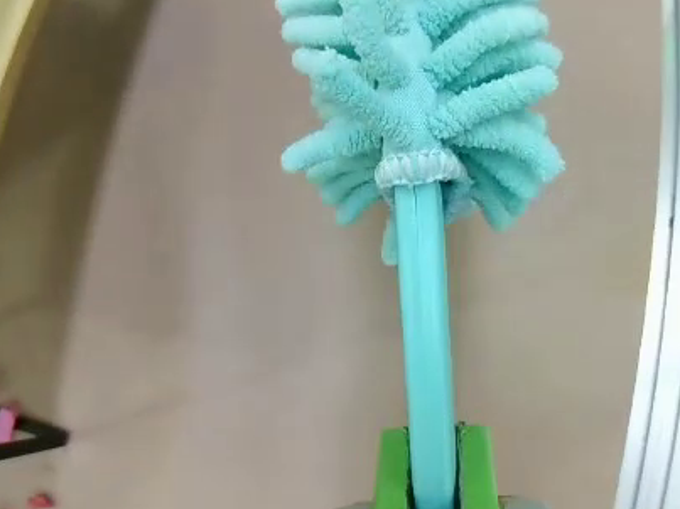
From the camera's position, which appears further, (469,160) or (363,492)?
(363,492)

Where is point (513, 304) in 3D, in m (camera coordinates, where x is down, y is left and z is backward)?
(0.033, -0.117, -0.401)

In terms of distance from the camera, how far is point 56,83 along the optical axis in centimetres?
46.4

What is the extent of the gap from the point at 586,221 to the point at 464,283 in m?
0.099

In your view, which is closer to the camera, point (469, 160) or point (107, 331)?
point (469, 160)

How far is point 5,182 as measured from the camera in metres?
0.452

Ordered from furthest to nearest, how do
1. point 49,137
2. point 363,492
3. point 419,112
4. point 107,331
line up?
point 49,137
point 107,331
point 363,492
point 419,112

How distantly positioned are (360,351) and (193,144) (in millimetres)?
194

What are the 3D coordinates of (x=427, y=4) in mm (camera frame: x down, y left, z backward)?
(-51, -17, -117)

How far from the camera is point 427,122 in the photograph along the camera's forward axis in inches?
4.55

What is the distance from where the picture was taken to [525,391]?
1.281 ft

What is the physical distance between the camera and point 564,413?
0.385 meters

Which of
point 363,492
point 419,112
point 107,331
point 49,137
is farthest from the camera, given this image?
point 49,137

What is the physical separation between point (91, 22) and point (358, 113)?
1.472 ft

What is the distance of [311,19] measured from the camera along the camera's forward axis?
0.414 feet

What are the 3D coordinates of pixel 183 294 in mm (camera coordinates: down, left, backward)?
(27, 111, -421)

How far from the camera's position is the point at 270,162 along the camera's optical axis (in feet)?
1.418

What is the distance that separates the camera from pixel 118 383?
0.414 m

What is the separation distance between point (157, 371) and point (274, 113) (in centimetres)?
20.2

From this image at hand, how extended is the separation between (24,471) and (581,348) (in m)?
0.422

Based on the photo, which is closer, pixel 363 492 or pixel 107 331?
pixel 363 492

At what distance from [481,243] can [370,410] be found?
136 millimetres

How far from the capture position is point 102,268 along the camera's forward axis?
0.430 m
